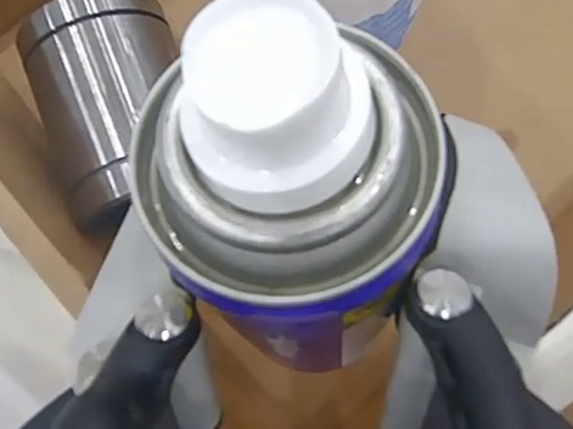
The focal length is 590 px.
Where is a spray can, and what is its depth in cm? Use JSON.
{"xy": [285, 197], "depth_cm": 6.9}
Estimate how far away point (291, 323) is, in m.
0.08
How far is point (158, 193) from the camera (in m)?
0.08
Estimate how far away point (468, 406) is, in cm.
7.4
